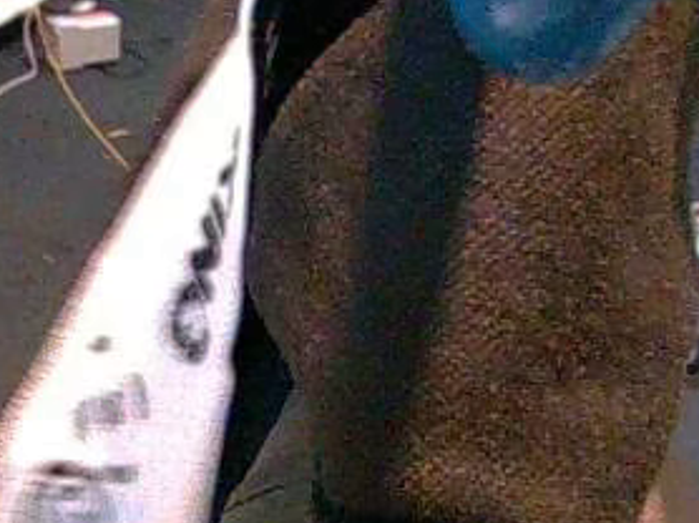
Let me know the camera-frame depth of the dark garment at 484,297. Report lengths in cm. 6.7 centimetres
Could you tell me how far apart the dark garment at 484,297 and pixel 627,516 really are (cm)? 1.7 centimetres
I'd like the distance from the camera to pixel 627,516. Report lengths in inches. 2.7 inches
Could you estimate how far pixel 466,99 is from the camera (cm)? 7.0 centimetres
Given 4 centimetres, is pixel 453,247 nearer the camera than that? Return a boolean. false
